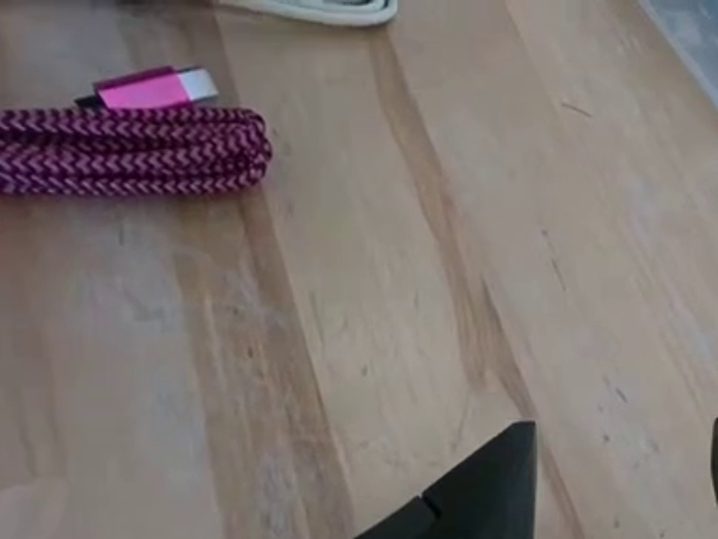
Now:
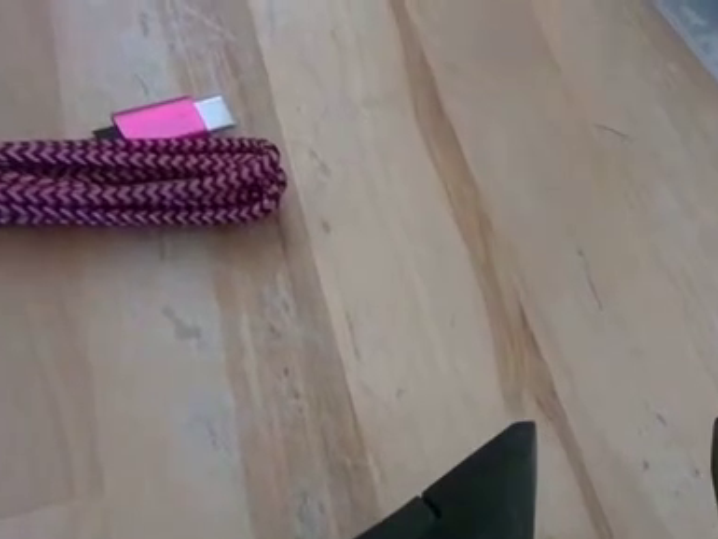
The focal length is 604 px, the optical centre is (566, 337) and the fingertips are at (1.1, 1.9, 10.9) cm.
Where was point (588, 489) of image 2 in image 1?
[549, 462]
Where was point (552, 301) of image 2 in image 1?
[516, 280]
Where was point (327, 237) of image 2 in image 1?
[289, 218]
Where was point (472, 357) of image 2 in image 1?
[436, 336]
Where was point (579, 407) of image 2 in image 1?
[541, 383]
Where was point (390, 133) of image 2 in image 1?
[353, 114]
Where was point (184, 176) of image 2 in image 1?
[171, 145]
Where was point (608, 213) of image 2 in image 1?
[572, 193]
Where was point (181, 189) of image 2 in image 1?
[169, 158]
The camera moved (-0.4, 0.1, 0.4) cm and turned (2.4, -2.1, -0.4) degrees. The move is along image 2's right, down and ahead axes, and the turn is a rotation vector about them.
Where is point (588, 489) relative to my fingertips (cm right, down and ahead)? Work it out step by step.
Same point in image 1: (549, 462)
Lens distortion: small
With the camera's turn undone = (549, 462) rotated by (-2.4, 2.1, 0.4) degrees = (570, 489)
Shift in x = 570 - 588 = -18 px
Pixels from centre = 570 - 566 = 4 px
Depth = (focal length * move right - pixels from centre * move ahead) / shift = (604 * (-0.4) - 4 * 0.4) / (-18) = (-241.6 - 1.6) / (-18) = -243.2 / (-18) = 13.5 cm
Right of the camera = (x - centre x) * depth / focal length = (588 - 566) * 13.5 / 604 = 0.5 cm
Down from the camera = (y - centre y) * depth / focal length = (489 - 337) * 13.5 / 604 = 3.4 cm
Offset = (right, down, depth) - fingertips = (0.5, 3.4, 13.5) - (1.1, 1.9, 10.9) = (-0.6, 1.5, 2.6) cm
If I closed now, would that point be between the fingertips? no
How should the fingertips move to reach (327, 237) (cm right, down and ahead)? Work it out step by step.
Same point in image 1: (289, 218)
Lens distortion: small
With the camera's turn undone = (289, 218) rotated by (-2.4, 2.1, 0.4) degrees = (318, 244)
Shift in x = 318 - 327 = -9 px, too small to triangulate
Depth: about 15.1 cm
Right of the camera = (x - centre x) * depth / focal length = (327 - 566) * 15.1 / 604 = -6.0 cm
Down from the camera = (y - centre y) * depth / focal length = (237 - 337) * 15.1 / 604 = -2.5 cm
Offset = (right, down, depth) - fingertips = (-6.0, -2.5, 15.1) - (1.1, 1.9, 10.9) = (-7.1, -4.4, 4.2) cm
If I closed now, would that point be between the fingertips? no
